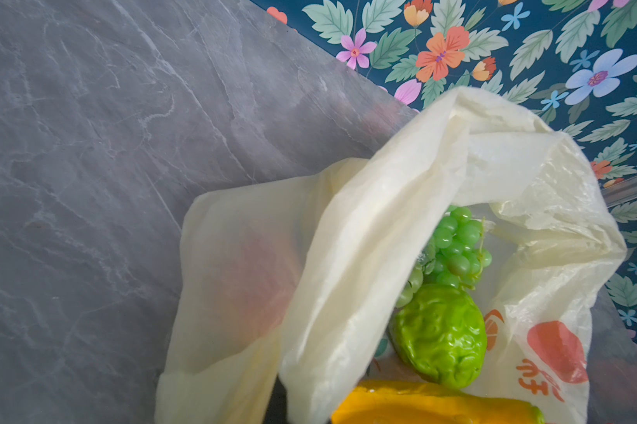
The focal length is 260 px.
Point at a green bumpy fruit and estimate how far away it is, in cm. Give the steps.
Position in the image: (439, 336)
Opposite edges: (414, 368), (474, 304)
Size in the image = √((474 - 414)² + (368 - 304)²) = 88 px
Real size ≈ 6.6 cm
Depth = focal length · real size / size in the image = 260 · 6.6 / 88 = 19.5 cm
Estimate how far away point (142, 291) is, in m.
0.15
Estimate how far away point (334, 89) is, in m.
0.35
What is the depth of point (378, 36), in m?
0.40
